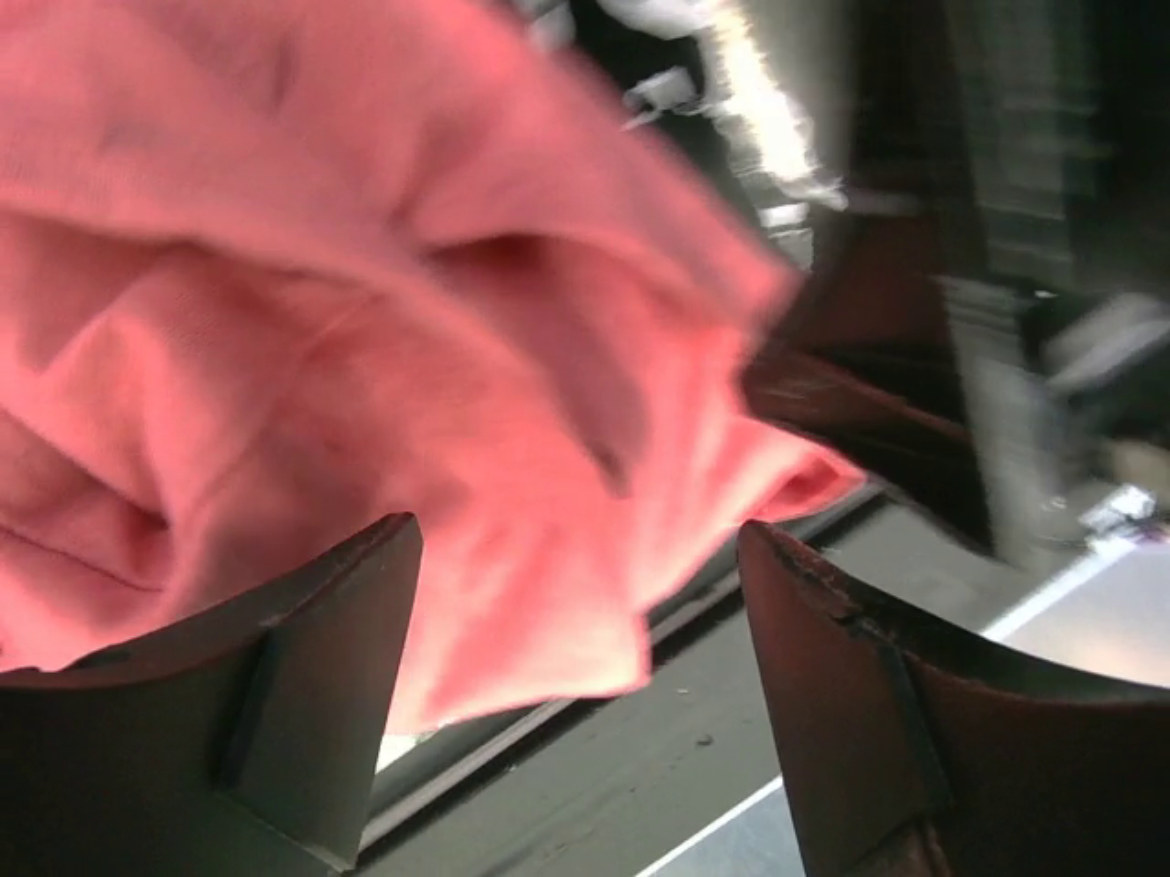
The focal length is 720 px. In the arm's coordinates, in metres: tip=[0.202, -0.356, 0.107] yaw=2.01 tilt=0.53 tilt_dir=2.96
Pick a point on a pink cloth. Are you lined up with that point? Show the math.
Pink cloth: pixel (348, 264)
Spot straight below the gripper: (552, 492)
Error right in the image ≈ -0.039 m
Error up in the image ≈ 0.057 m
Image right, in the arm's axes = (cos(yaw), sin(yaw)) = (cos(2.01), sin(2.01)) = (-0.425, 0.905)
Image up, in the arm's axes = (-sin(yaw), cos(yaw)) = (-0.905, -0.425)
Move = error right × image right + error up × image up = -0.039 × (-0.425, 0.905) + 0.057 × (-0.905, -0.425) = (-0.035, -0.060) m
Goal = tip + move = (0.202, -0.356) + (-0.035, -0.060) = (0.167, -0.416) m
Distance to move = √((-0.035)² + (-0.060)²) = 0.069 m
Lined up (within 0.02 m)? 0.069 ≥ 0.02, so no
